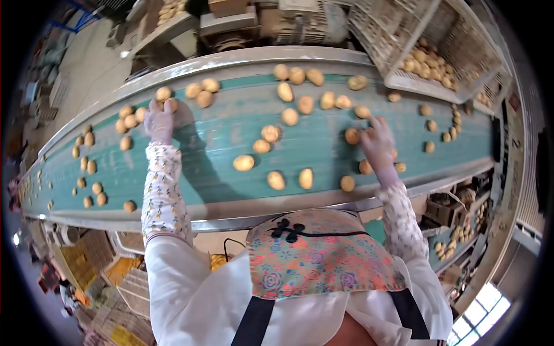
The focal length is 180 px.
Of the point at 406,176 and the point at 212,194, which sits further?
the point at 406,176

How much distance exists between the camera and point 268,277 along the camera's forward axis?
203mm

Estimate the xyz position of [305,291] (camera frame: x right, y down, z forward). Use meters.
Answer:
(0.034, 0.145, 0.181)

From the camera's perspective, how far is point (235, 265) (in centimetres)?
23.0

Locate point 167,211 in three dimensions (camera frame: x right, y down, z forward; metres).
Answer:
(-0.209, 0.073, 0.288)

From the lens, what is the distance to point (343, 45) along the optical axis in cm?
48.0

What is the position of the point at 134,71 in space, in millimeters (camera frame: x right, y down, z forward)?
(-860, -613, 672)

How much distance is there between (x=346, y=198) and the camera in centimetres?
52.4

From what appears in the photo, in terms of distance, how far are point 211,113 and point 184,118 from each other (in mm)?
87

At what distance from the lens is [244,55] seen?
0.382 metres

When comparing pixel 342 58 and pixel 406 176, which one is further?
pixel 406 176

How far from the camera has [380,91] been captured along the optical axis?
0.487 meters

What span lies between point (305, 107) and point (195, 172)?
360mm

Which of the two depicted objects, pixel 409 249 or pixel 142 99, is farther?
pixel 142 99

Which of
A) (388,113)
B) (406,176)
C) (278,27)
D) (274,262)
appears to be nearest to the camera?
(274,262)

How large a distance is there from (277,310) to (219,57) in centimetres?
53.8

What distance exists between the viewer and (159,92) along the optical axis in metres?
0.389

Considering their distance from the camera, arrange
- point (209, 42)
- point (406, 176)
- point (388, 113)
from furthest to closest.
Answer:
point (406, 176) → point (388, 113) → point (209, 42)

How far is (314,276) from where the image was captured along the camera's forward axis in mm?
202

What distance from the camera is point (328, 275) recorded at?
19.6 centimetres

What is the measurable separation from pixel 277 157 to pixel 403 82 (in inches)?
17.26

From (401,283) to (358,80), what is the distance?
0.517 m

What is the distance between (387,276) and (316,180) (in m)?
0.354
